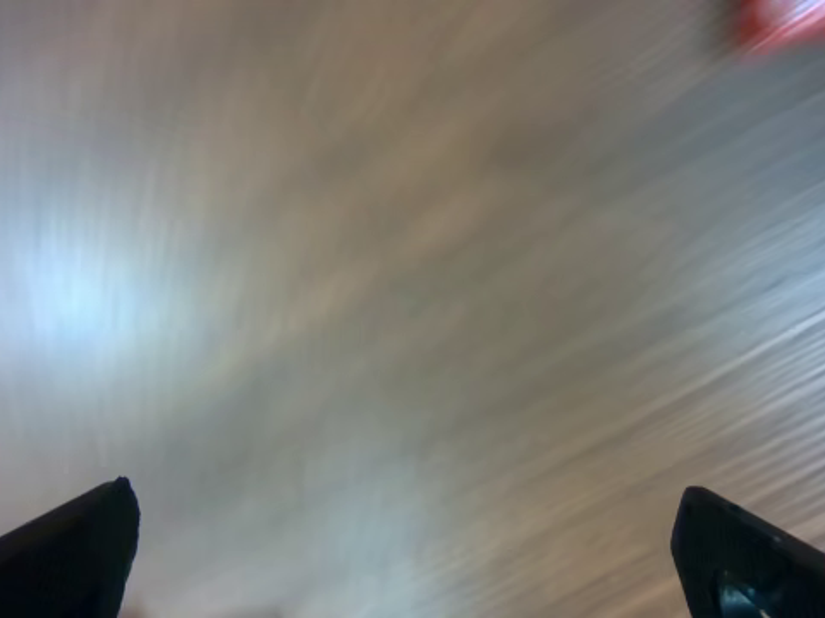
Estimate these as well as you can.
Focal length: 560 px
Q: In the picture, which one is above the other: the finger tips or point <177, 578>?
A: the finger tips
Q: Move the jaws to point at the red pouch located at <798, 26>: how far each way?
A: right 15.0 cm and up 8.1 cm
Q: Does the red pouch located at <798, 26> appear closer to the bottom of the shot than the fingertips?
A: no
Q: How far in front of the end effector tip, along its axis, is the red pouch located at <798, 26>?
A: 16.7 cm
